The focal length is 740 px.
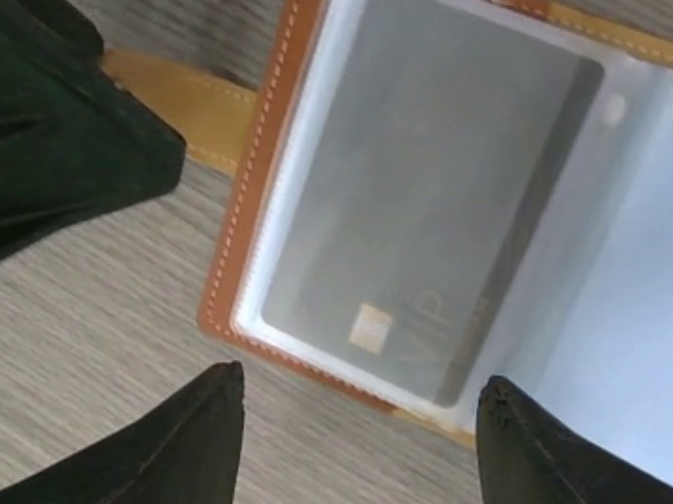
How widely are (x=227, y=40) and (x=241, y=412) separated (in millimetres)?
90

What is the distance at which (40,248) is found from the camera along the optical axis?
8.34 inches

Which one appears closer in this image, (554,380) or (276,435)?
(554,380)

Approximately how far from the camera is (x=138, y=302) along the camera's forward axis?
20.6 cm

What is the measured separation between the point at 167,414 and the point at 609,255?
0.323ft

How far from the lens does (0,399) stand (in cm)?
22.6

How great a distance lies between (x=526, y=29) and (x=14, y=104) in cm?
10.0

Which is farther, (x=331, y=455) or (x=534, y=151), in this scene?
(x=331, y=455)

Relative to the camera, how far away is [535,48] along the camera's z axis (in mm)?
156

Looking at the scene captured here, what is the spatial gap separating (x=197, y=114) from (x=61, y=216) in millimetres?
57

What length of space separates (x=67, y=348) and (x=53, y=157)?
98mm

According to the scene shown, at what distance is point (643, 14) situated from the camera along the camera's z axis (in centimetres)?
15.7

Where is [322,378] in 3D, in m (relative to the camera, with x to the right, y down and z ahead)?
(-0.004, 0.033, 0.188)

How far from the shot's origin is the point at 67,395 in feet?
0.718

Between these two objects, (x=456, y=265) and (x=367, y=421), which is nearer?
(x=456, y=265)

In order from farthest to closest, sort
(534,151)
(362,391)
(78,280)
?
(78,280) → (362,391) → (534,151)

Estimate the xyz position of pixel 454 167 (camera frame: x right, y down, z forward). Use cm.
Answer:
(2.6, -1.9, 16.5)

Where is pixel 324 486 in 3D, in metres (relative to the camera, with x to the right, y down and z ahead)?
(-0.003, 0.064, 0.200)

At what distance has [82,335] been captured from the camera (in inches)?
8.40

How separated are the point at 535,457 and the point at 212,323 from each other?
11.6 centimetres

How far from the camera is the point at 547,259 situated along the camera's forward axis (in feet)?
0.531

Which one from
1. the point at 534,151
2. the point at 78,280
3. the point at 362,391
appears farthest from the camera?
the point at 78,280

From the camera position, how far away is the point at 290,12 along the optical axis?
17.5 cm
